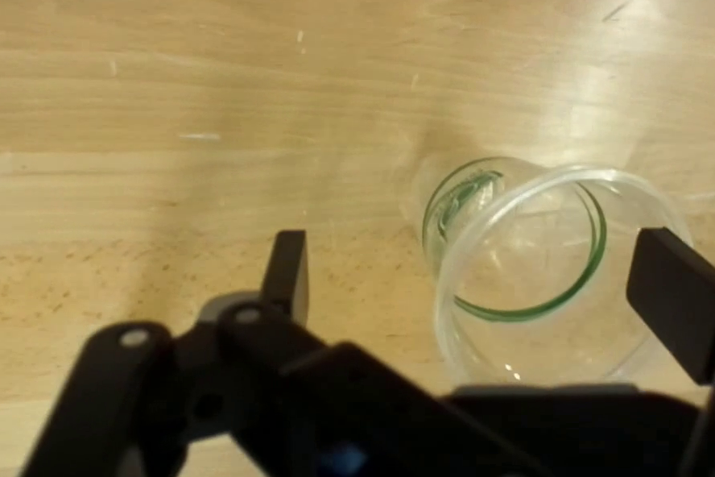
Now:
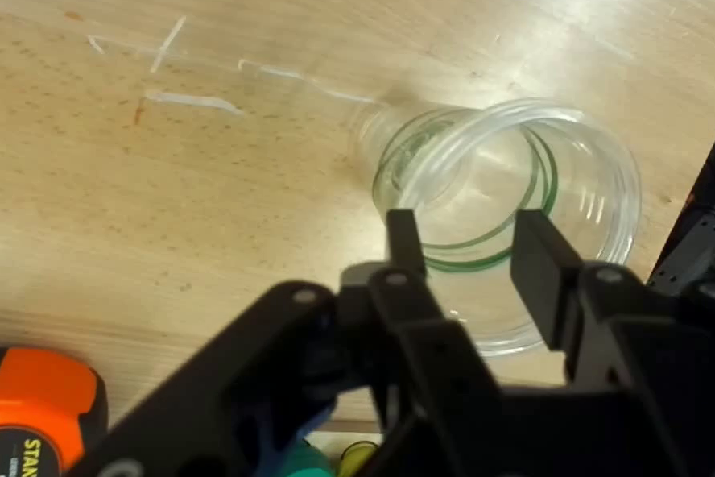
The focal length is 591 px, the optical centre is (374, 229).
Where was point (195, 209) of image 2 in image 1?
[572, 332]
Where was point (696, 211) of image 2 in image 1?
out of view
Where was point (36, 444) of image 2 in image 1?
out of view
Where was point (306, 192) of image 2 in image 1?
hidden
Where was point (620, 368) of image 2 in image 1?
on the gripper
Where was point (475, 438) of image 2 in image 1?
on the gripper
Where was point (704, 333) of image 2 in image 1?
on the gripper
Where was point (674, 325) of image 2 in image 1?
on the gripper
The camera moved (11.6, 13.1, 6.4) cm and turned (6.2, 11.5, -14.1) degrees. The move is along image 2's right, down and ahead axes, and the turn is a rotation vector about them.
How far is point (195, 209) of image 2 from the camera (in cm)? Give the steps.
Match in image 1: (572, 332)
Lens distortion: small
With the camera's turn undone = (572, 332) rotated by (-6.2, -11.5, 14.1) degrees = (414, 424)
Shift in x = 414 - 195 = 219 px
Pixels from centre = 414 - 374 = 40 px
Depth = (focal length · move right - pixels from centre · move ahead) / shift = (591 · 11.6 - 40 · 6.4) / 219 = (6855.6 - 256) / 219 = 6599.6 / 219 = 30.1 cm
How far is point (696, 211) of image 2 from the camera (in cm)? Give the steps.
Match in image 1: out of view, so can't triangulate
Estimated depth ≈ 146.8 cm
